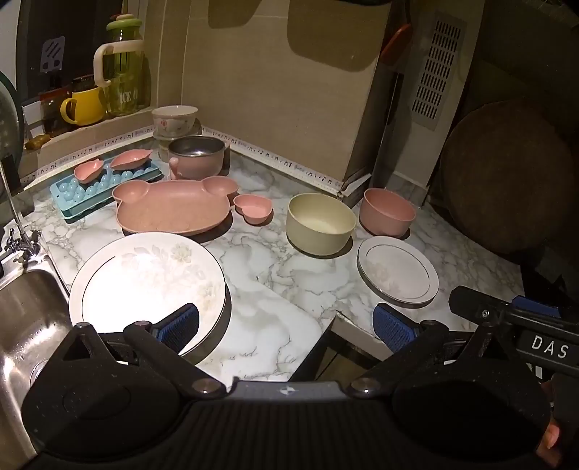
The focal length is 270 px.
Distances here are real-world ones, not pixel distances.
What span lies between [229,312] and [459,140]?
1.960ft

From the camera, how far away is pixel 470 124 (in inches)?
18.38

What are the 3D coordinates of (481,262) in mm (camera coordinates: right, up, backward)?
(467, -53, -524)

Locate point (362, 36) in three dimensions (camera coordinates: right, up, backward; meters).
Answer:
(0.124, 0.333, -0.337)

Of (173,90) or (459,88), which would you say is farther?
(173,90)

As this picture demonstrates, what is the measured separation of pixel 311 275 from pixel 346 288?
56 millimetres

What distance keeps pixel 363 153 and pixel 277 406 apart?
0.541 meters

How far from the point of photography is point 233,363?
0.913 feet

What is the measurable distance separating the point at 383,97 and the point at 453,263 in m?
0.372

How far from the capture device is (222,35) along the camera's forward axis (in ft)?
1.534

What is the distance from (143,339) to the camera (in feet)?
0.258

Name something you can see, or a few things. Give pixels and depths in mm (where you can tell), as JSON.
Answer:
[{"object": "pink bowl", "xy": [389, 212]}, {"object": "floral bowl", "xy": [175, 119], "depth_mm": 530}, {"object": "steel-lined pink pot", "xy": [197, 157], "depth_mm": 496}, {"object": "small pink heart dish", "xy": [253, 208], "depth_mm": 504}, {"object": "cream bowl", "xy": [320, 225]}, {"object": "pink bear-shaped plate", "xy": [173, 204], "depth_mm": 475}]

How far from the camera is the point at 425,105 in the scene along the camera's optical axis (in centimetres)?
53.2

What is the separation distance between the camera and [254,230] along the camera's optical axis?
0.465 meters

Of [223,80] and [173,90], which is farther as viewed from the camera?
[173,90]

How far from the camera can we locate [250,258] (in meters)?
0.412

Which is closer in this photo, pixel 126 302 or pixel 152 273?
pixel 126 302

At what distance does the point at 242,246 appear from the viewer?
0.430 metres
